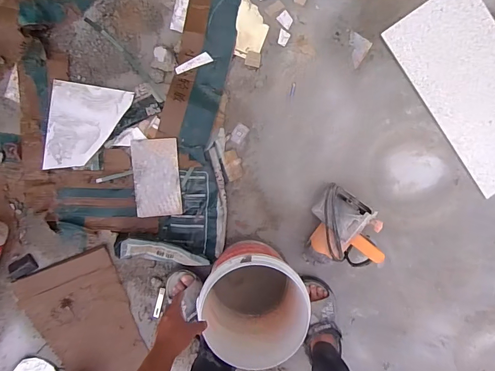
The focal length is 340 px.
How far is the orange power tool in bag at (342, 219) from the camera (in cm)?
97.6
